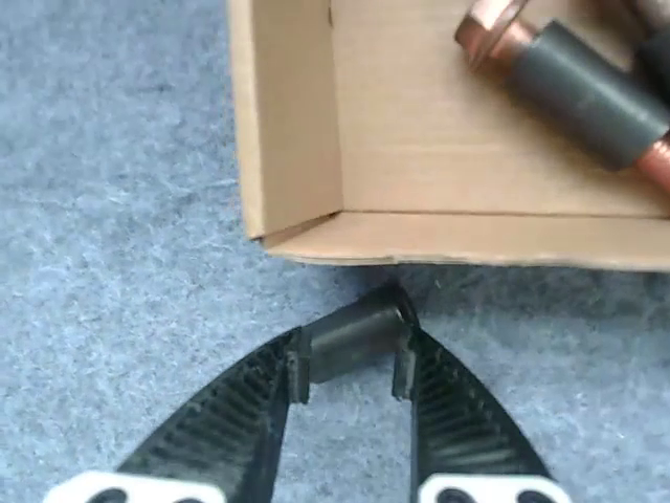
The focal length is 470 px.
range to the spot at (90,258) - 16.6 cm
the spot at (366,145) range from camera - 13.3 cm
the spot at (373,135) depth estimate - 13.2 cm
